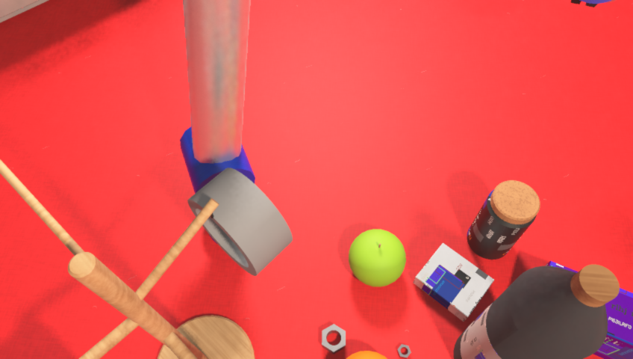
Operator: Which of the bottle at [543, 316] or the jar at [503, 219] is the shorter distance from the camera?
Robot: The bottle
Operator: Give me the range from the camera to the surface at [129, 56].
Robot: 95.4 cm
Operator: Let me know the depth of the nut at [337, 331].
Robot: 64.3 cm
Operator: Between the surface at [402, 27] and the surface at [382, 225], which is further from where the shot was taken?
Robot: The surface at [402, 27]
